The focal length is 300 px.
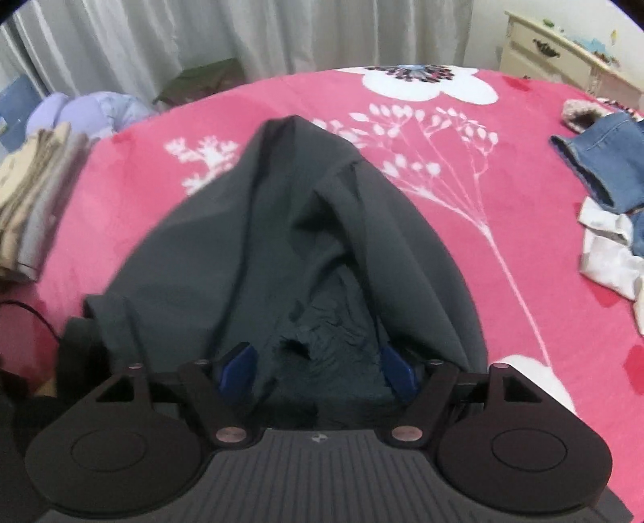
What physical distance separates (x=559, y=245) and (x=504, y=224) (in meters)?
0.059

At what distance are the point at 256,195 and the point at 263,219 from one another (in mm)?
18

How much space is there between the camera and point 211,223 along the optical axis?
173 millimetres

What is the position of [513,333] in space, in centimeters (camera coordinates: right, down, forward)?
(13.1, 3.7, 16.9)

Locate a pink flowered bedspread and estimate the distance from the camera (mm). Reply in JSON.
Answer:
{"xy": [503, 169], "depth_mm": 240}

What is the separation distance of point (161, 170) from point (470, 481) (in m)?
0.347

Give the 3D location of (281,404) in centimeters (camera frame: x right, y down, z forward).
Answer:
(-1.9, 6.3, 14.1)

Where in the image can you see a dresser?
(564, 56)

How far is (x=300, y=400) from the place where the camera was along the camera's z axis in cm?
14.0

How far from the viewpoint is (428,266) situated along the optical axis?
0.139 meters

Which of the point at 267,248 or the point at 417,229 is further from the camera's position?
the point at 267,248

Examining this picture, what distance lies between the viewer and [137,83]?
0.918 m

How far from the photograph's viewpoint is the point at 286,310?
0.162m

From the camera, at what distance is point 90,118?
0.561 meters

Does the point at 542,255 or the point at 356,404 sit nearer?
the point at 356,404

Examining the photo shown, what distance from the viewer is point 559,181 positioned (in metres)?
0.230

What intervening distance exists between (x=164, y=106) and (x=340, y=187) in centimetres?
118.1

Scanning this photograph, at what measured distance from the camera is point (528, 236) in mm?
204
